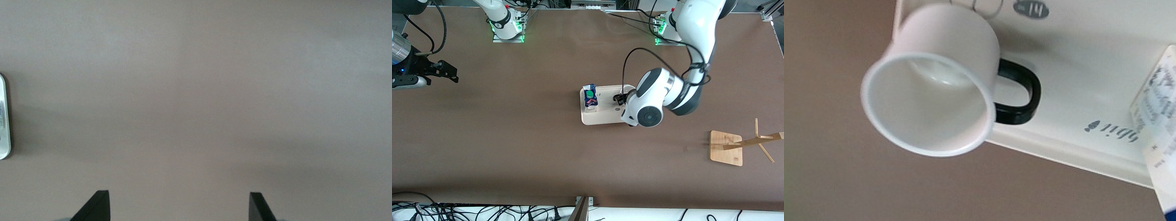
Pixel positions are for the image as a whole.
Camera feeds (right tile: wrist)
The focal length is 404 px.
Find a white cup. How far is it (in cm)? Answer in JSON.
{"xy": [941, 86], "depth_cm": 37.6}
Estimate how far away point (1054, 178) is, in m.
0.420
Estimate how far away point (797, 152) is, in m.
0.491
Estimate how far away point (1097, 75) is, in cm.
33.5
